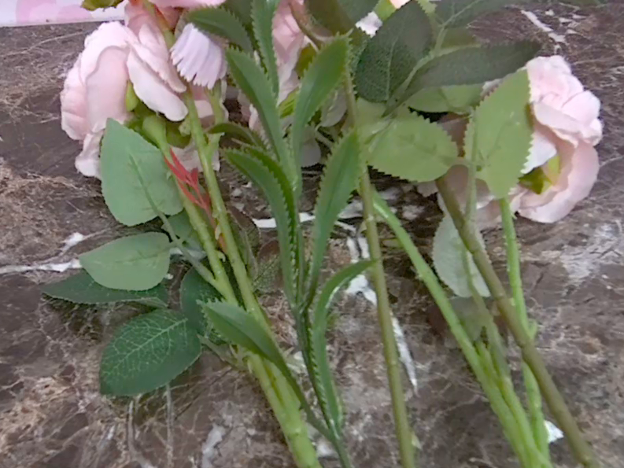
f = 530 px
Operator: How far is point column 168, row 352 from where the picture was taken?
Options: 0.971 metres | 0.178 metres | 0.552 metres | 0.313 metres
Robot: 0.178 metres
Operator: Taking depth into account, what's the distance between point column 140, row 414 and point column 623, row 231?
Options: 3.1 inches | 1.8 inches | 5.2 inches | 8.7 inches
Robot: 8.7 inches
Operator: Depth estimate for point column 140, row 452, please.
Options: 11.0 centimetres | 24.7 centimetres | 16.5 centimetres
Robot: 16.5 centimetres
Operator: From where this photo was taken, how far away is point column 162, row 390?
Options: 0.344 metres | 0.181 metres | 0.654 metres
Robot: 0.181 metres
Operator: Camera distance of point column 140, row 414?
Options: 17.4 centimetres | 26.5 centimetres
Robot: 17.4 centimetres
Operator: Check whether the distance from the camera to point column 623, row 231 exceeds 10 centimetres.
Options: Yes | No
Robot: Yes
